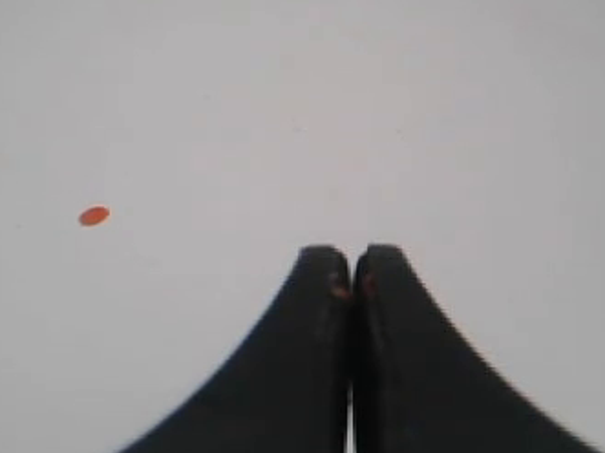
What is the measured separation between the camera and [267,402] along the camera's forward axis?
3.16 inches

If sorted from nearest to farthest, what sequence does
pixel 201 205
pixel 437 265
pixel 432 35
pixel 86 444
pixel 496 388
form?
pixel 496 388 < pixel 86 444 < pixel 437 265 < pixel 201 205 < pixel 432 35

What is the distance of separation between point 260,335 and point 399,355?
0.047 feet

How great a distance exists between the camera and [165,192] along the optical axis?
0.44m

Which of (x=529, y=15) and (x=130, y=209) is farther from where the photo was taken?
(x=529, y=15)

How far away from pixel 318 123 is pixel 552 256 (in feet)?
0.49

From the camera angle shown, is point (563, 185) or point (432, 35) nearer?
point (563, 185)

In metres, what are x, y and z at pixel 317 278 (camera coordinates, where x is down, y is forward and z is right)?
(0.006, 0.108, 0.002)

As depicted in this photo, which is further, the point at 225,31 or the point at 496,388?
the point at 225,31

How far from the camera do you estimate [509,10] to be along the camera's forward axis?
0.54 m

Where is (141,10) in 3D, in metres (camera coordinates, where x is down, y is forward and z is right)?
(-0.144, 0.591, -0.107)

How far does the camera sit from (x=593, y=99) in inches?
17.95

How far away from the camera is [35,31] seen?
0.58m

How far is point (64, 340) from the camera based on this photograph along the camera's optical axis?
0.37 m

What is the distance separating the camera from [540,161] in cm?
42.3

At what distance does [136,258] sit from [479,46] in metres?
0.23

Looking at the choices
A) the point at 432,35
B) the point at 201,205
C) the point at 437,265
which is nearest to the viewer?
the point at 437,265

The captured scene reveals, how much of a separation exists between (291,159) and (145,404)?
0.15m

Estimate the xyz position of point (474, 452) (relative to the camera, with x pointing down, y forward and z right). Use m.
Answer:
(0.017, 0.071, 0.013)

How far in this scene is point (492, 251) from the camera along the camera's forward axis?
1.255 feet

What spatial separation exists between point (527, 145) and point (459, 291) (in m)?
0.10

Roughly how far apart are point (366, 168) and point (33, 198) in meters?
0.16

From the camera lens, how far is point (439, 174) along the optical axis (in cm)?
42.5
